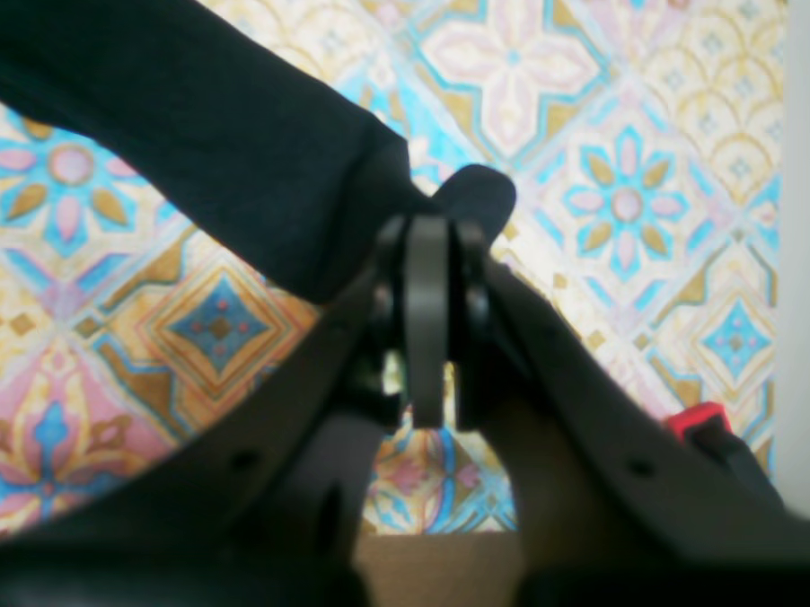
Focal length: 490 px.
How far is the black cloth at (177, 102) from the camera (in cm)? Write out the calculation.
Actual span ≈ 7.3 cm
Edge pixels: (138, 170), (225, 21)
Span in pixels = √((225 − 138)² + (170 − 21)²) = 173 px
Distance = focal length × actual span ÷ span in pixels = 490 × 7.3 ÷ 173 = 20.7 cm
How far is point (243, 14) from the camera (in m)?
0.21
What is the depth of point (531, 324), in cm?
8.5
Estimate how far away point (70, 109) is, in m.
0.20
